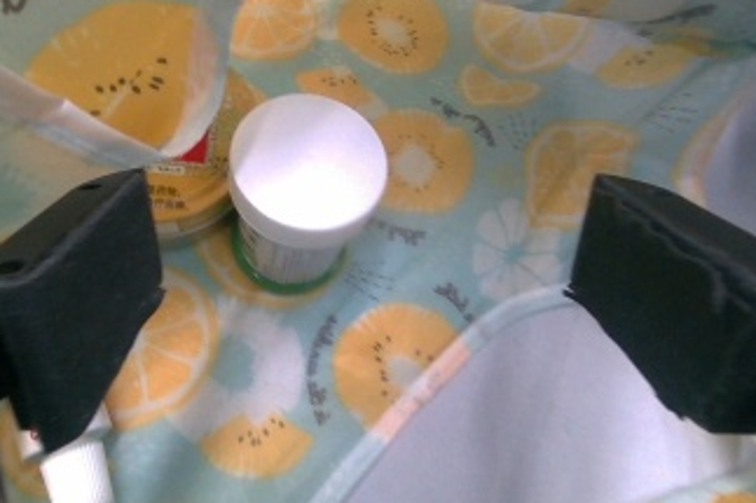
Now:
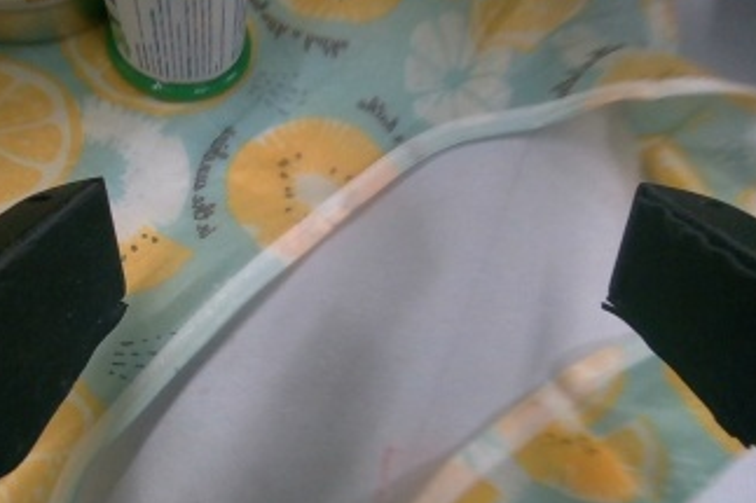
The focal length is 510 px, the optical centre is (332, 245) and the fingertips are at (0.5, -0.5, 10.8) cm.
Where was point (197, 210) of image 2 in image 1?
[312, 396]
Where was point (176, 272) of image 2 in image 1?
[302, 456]
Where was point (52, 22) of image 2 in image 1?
[193, 236]
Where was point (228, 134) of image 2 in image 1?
[331, 322]
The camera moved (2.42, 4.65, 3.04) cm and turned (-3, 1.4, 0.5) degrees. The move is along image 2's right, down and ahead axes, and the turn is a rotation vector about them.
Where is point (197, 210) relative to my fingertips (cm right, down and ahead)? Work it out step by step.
Match in image 1: (312, 396)
Lens distortion: small
Corrected for the turn = (312, 396) rotated by (3, -1.4, -0.5) degrees = (301, 368)
Shift in y = 368 - 210 = 158 px
Pixels from centre = 368 - 245 = 123 px
Depth = (focal length * move down - pixels from centre * move ahead) / shift = (510 * 4.65 - 123 * 3.04) / 158 = (2371.5 - 373.92) / 158 = 1997.58 / 158 = 12.6 cm
Right of the camera = (x - centre x) * depth / focal length = (197 - 332) * 12.6 / 510 = -3.3 cm
Down from the camera = (y - centre y) * depth / focal length = (210 - 245) * 12.6 / 510 = -0.9 cm
Offset = (right, down, depth) - fingertips = (-3.3, -0.9, 12.6) - (0.5, -0.5, 10.8) = (-3.8, -0.4, 1.8) cm
Between the fingers? no
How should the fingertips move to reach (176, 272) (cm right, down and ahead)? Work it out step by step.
Match in image 1: (302, 456)
Lens distortion: small
Corrected for the turn = (302, 456) rotated by (3, -1.4, -0.5) degrees = (292, 426)
Shift in y = 426 - 272 = 154 px
Pixels from centre = 426 - 245 = 181 px
Depth = (focal length * move down - pixels from centre * move ahead) / shift = (510 * 4.65 - 181 * 3.04) / 154 = (2371.5 - 550.24) / 154 = 1821.26 / 154 = 11.8 cm
Right of the camera = (x - centre x) * depth / focal length = (176 - 332) * 11.8 / 510 = -3.6 cm
Down from the camera = (y - centre y) * depth / focal length = (272 - 245) * 11.8 / 510 = 0.6 cm
Offset = (right, down, depth) - fingertips = (-3.6, 0.6, 11.8) - (0.5, -0.5, 10.8) = (-4.1, 1.1, 1.0) cm
Between the fingers? maybe
